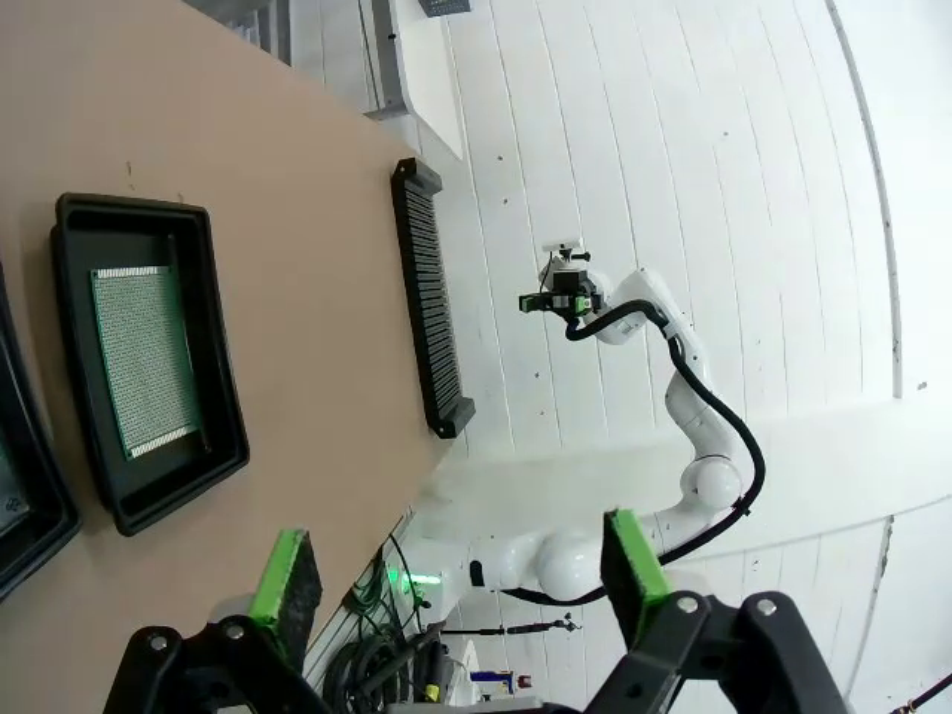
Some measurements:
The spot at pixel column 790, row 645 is 11.9 inches above the table.
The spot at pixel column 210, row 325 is 0.9 inches above the table.
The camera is 10.6 inches above the table.
